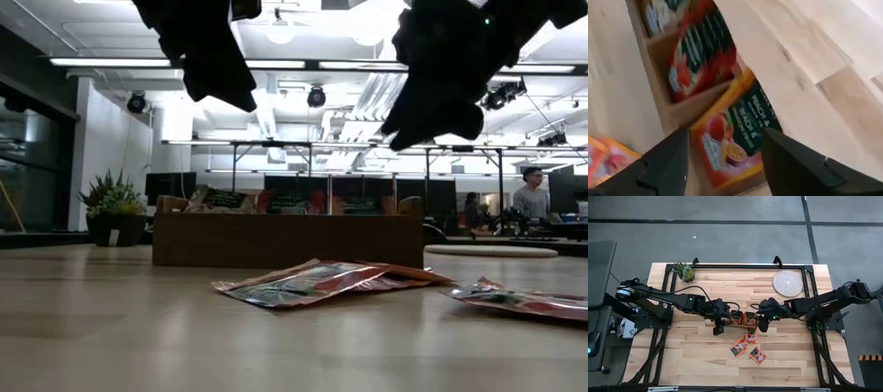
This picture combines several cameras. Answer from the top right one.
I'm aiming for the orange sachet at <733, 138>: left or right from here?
Looks like right.
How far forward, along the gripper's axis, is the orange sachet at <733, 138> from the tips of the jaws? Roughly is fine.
About 0.07 m along the axis.
